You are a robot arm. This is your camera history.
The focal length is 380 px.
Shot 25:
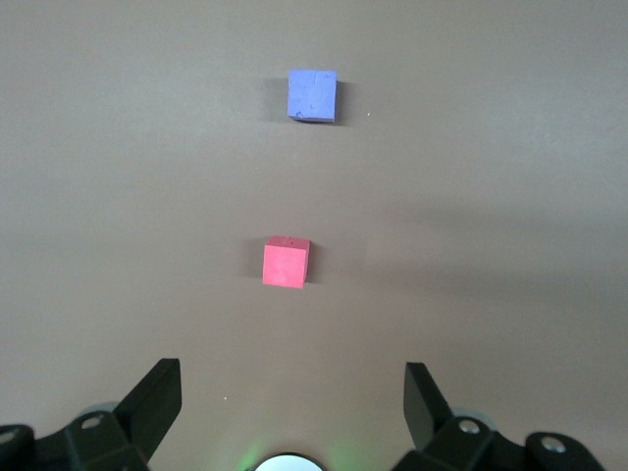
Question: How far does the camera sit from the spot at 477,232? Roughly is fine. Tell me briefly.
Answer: 58 cm from the camera.

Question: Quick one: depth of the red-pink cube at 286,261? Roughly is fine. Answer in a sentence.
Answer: I'd estimate 54 cm.

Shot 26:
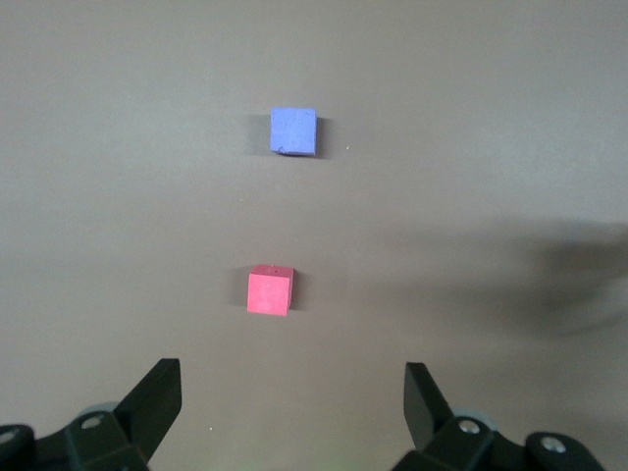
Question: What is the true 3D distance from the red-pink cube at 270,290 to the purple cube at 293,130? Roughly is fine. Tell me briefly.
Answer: 23 cm

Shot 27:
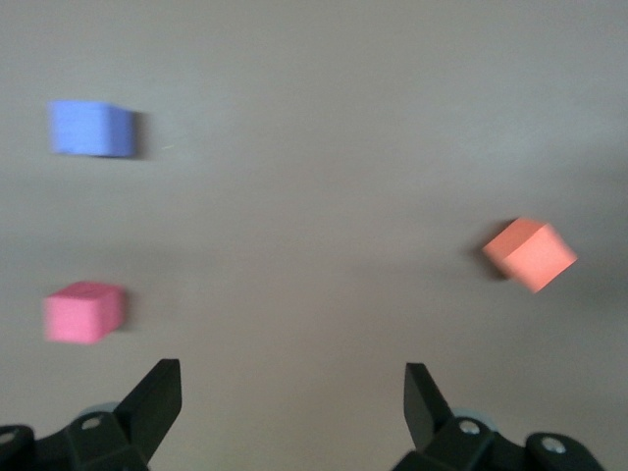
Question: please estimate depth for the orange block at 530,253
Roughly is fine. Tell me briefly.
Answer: Around 46 cm.

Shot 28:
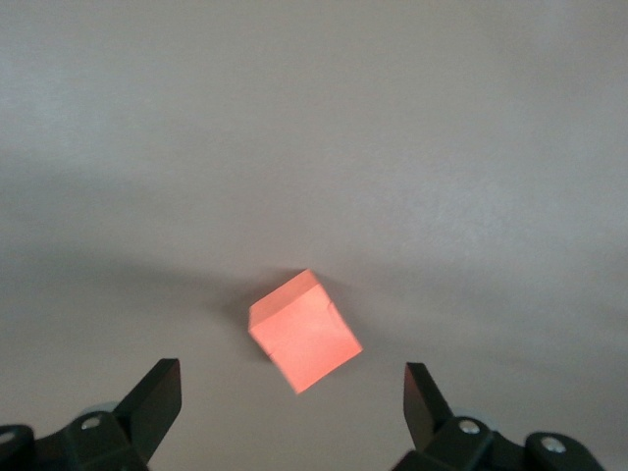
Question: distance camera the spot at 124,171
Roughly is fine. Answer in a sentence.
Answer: Its depth is about 30 cm.

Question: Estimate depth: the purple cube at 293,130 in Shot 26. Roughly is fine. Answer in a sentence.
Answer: The purple cube at 293,130 in Shot 26 sits about 52 cm away.

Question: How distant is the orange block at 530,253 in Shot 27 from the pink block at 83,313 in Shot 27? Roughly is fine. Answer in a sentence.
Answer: I get 56 cm.

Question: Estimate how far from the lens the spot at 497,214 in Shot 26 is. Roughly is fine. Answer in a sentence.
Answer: That's 59 cm.

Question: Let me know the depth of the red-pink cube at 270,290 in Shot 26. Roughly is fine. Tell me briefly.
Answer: Maybe 56 cm.

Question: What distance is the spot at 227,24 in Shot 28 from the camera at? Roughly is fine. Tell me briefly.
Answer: 29 cm or so.

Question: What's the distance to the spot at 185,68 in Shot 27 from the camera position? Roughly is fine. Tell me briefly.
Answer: Close to 47 cm.

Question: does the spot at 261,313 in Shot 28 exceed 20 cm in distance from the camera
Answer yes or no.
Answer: Yes.

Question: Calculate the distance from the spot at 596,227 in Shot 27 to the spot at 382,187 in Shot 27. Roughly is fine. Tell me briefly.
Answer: Close to 30 cm.

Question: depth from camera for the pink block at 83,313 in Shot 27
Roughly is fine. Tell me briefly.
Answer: 47 cm, roughly.

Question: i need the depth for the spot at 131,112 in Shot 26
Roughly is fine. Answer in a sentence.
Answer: The camera is 58 cm from the spot at 131,112 in Shot 26.

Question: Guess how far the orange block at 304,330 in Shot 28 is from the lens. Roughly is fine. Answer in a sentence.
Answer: I'd say 27 cm.

